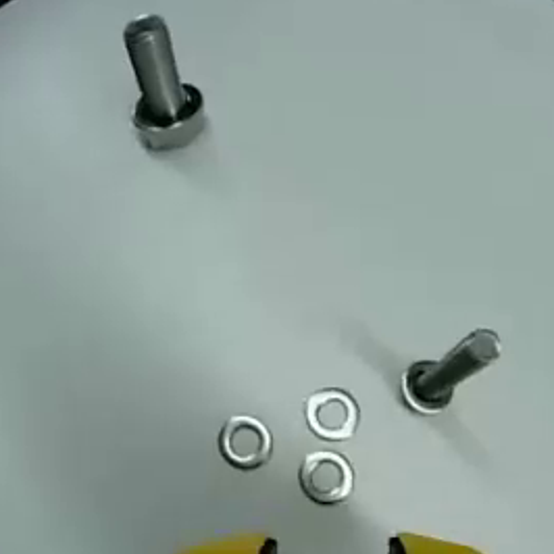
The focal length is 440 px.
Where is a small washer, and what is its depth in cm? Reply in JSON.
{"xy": [325, 459], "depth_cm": 15.5}
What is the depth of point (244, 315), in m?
0.170
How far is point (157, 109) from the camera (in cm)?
17.5
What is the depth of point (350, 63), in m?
0.219
